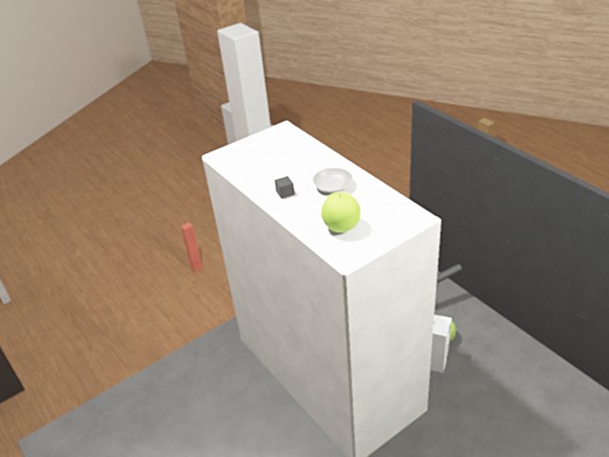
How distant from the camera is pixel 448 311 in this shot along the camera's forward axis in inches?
69.27

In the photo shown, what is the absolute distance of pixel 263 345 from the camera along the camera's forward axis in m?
1.602

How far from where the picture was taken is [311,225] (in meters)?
1.170

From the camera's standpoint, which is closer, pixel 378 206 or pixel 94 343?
pixel 378 206

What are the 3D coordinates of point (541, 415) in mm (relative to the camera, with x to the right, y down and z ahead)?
(565, 445, 1478)

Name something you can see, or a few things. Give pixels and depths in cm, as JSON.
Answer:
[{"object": "block", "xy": [284, 187], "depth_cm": 122.4}, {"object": "bowl", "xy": [332, 179], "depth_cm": 127.2}]

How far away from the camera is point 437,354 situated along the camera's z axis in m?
1.563

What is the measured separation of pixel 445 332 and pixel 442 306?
0.875ft

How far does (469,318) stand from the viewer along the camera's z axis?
173.4 cm

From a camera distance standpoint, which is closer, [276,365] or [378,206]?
[378,206]

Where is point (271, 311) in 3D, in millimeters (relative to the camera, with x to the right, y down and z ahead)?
(-74, 188, 1439)

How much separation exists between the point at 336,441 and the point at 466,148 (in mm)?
861

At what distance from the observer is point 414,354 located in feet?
4.398

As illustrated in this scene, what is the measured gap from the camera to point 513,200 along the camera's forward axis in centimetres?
168.7

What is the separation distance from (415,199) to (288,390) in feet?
2.596

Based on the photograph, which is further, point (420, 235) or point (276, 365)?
point (276, 365)

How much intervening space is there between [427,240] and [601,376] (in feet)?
2.912

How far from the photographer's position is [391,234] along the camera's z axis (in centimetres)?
113.0
